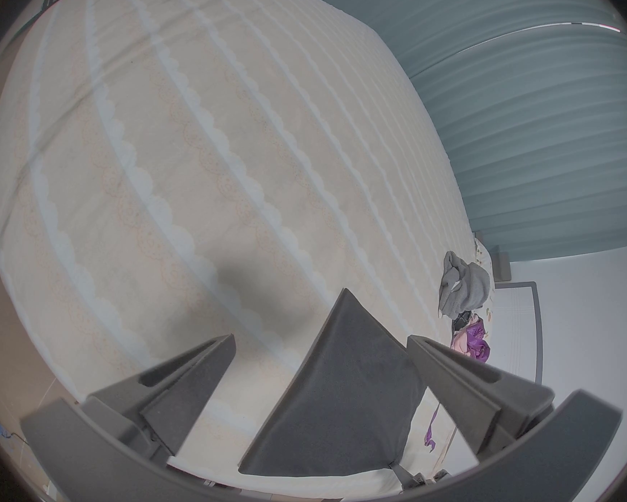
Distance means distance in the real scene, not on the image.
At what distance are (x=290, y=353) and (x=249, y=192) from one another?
0.156m

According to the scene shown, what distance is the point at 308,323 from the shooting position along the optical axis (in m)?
0.184

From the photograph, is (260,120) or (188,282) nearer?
(188,282)

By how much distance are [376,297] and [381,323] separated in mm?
44

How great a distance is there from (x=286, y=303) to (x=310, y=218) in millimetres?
92

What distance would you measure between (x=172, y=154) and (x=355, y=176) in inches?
8.89

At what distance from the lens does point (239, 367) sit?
0.449 feet

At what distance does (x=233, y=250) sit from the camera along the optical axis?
14.9 cm

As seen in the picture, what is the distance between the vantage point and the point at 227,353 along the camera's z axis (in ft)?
0.286

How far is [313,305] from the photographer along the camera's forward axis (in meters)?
0.190

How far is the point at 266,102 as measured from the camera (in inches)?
7.12

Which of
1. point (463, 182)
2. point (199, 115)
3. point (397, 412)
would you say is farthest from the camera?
point (463, 182)

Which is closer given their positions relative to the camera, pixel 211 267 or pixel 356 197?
pixel 211 267

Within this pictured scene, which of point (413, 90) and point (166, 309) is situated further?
point (413, 90)

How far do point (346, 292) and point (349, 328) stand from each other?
0.136 feet

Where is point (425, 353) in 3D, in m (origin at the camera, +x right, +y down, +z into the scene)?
(0.050, 0.046, 0.070)

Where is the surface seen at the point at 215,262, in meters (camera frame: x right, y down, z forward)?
(-0.077, 0.009, 0.139)

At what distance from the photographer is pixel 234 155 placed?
6.12 inches

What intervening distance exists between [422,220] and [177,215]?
46.1 cm

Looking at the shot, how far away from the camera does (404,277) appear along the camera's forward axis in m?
0.314

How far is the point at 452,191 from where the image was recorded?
75.6cm

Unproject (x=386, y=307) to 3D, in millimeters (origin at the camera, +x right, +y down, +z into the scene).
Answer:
(113, 87, 271)

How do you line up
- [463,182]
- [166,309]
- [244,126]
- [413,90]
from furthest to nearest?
[463,182] → [413,90] → [244,126] → [166,309]
